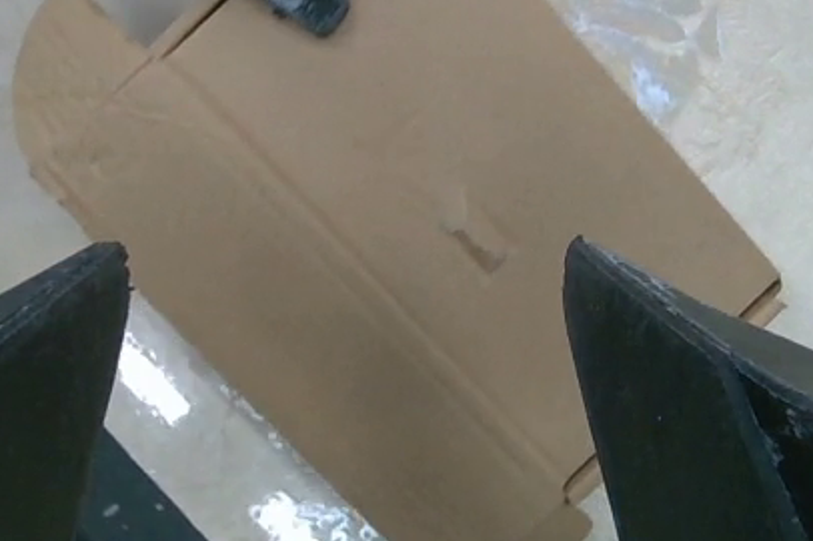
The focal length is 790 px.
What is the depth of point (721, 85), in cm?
31.3
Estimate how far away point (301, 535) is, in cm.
27.9
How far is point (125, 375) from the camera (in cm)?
30.1
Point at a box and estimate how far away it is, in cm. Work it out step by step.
Location: (347, 211)
Endpoints: (213, 363), (570, 34)
Span in the image = √((570 - 213)² + (363 - 34)²) = 485 px
True span ≈ 14.4 cm
Distance from the camera = focal length · true span / span in the image = 790 · 14.4 / 485 = 23.5 cm
